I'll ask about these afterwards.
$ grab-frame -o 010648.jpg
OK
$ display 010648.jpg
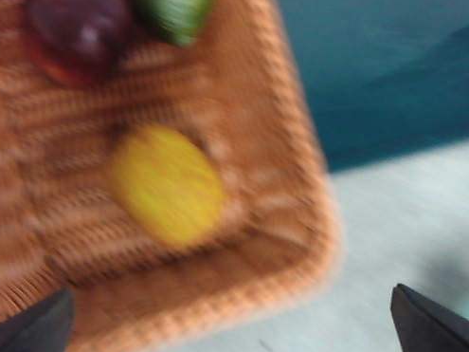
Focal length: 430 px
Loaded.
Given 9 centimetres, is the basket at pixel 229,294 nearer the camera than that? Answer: nope
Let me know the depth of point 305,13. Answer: Estimated at 32.6 centimetres.
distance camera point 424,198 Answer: Maybe 32.6 centimetres.
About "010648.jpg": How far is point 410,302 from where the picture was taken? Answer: Point 410,302 sits about 10.8 centimetres away.
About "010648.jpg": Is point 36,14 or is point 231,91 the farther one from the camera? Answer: That's point 231,91.
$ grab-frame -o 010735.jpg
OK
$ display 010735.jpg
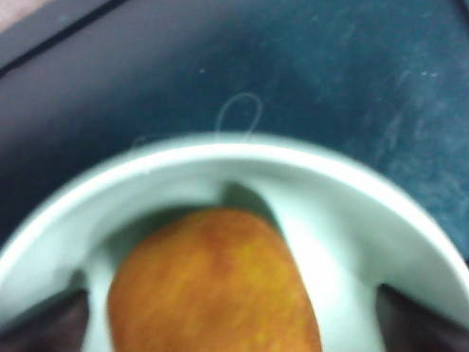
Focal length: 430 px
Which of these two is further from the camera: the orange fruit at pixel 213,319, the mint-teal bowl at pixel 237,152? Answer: I'd go with the mint-teal bowl.
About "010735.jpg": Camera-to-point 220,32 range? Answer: It's roughly 15.1 centimetres from the lens.
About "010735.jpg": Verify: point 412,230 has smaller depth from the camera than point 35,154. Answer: yep
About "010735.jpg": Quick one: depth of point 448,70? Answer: The camera is 15.5 centimetres from point 448,70.
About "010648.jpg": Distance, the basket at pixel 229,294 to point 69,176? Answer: Straight line: 12.5 centimetres.
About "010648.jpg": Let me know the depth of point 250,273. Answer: It's roughly 23.7 centimetres from the lens.
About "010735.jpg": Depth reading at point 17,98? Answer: Somewhere near 14.7 centimetres.
